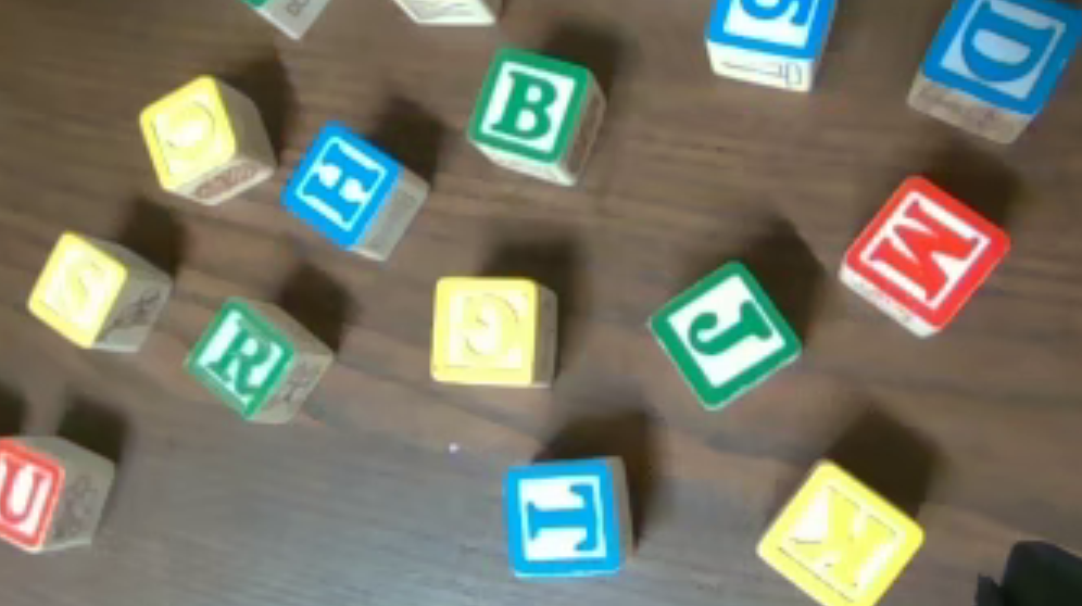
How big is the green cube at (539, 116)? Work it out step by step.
Actual span ≈ 3.6 cm
Endpoints: (479, 96), (593, 134)
Span in pixels = √((593 − 479)² + (134 − 96)²) = 120 px
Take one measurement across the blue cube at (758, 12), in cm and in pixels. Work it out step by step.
Actual span ≈ 3.0 cm
Endpoints: (716, 3), (828, 27)
Span in pixels = √((828 − 716)² + (27 − 3)²) = 115 px
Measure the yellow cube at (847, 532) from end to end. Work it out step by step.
Actual span ≈ 3.0 cm
Endpoints: (805, 588), (876, 495)
Span in pixels = √((876 − 805)² + (588 − 495)²) = 117 px
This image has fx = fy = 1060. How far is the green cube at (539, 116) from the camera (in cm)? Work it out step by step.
Depth = focal length × actual span ÷ span in pixels = 1060 × 3.6 ÷ 120 = 31.8 cm
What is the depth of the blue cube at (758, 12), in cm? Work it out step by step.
Depth = focal length × actual span ÷ span in pixels = 1060 × 3.0 ÷ 115 = 27.7 cm
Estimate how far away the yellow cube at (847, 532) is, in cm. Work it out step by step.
Depth = focal length × actual span ÷ span in pixels = 1060 × 3.0 ÷ 117 = 27.2 cm
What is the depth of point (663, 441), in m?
0.313
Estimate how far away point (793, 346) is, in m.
0.278
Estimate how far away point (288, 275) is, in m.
0.361
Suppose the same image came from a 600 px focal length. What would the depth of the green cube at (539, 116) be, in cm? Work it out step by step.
Depth = focal length × actual span ÷ span in pixels = 600 × 3.6 ÷ 120 = 18.0 cm
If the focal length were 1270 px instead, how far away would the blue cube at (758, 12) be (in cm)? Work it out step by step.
Depth = focal length × actual span ÷ span in pixels = 1270 × 3.0 ÷ 115 = 33.1 cm
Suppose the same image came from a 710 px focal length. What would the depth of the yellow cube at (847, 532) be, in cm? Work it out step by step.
Depth = focal length × actual span ÷ span in pixels = 710 × 3.0 ÷ 117 = 18.2 cm
